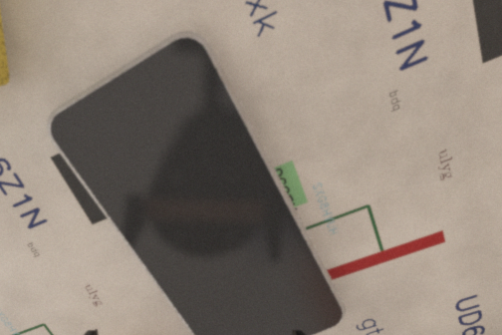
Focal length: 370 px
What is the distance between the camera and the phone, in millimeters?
148
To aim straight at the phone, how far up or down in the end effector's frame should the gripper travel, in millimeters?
up by 43
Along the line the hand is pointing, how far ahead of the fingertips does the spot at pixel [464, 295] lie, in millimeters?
32
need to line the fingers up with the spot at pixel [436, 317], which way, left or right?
right
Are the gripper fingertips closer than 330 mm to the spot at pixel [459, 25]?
yes
